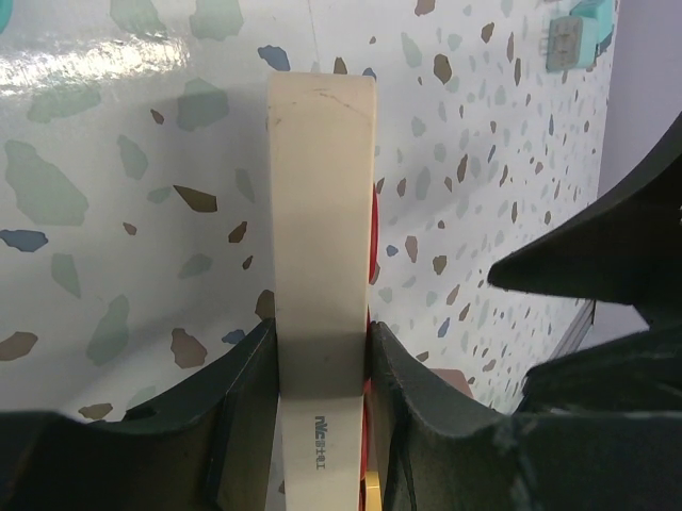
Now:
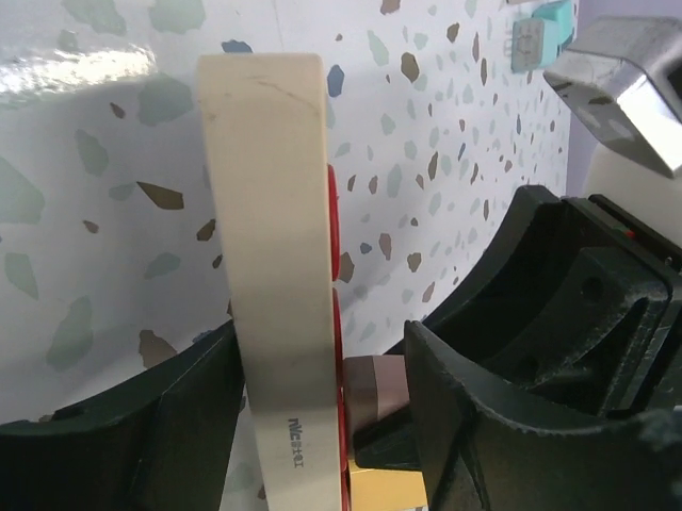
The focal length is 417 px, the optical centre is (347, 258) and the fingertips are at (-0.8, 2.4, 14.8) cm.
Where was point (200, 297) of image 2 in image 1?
[230, 297]
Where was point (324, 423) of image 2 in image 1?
[349, 421]
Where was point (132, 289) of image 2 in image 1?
[166, 288]
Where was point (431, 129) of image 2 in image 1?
[461, 131]
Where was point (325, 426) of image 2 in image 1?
[349, 425]
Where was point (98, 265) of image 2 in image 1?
[135, 266]
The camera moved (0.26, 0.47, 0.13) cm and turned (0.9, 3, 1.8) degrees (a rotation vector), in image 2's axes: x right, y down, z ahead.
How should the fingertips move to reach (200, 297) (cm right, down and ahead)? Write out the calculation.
In image 1: (230, 297)
Lens distortion: small
Without the rotation = (230, 297) rotated by (-0.9, -3, -1.8) degrees = (207, 308)
Shift in y = 308 - 297 = 11 px
Pixels from centre = 308 - 258 = 50 px
Depth = (focal length · move down - pixels from centre · move ahead) / shift = (417 · 0.47 - 50 · 0.13) / 11 = (195.99 - 6.5) / 11 = 189.49 / 11 = 17.2 cm
Right of the camera = (x - centre x) · depth / focal length = (200 - 347) · 17.2 / 417 = -6.1 cm
Down from the camera = (y - centre y) · depth / focal length = (297 - 258) · 17.2 / 417 = 1.6 cm
From the fingertips = (right, down, depth) - fingertips = (-6.1, 1.6, 17.2) - (-0.8, 2.4, 14.8) = (-5.3, -0.8, 2.4) cm
If I closed now, would that point be between the fingertips? no
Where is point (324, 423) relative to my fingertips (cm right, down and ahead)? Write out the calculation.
In image 1: (349, 421)
Lens distortion: small
Without the rotation = (349, 421) rotated by (-0.9, -3, -1.8) degrees = (332, 429)
Shift in x = 332 - 324 = 8 px, too small to triangulate
Estimated depth ≈ 13.7 cm
Right of the camera = (x - centre x) · depth / focal length = (324 - 347) · 13.7 / 417 = -0.8 cm
Down from the camera = (y - centre y) · depth / focal length = (423 - 258) · 13.7 / 417 = 5.4 cm
From the fingertips = (right, down, depth) - fingertips = (-0.8, 5.4, 13.7) - (-0.8, 2.4, 14.8) = (0.0, 3.0, -1.1) cm
If I closed now, would that point be between the fingertips? maybe
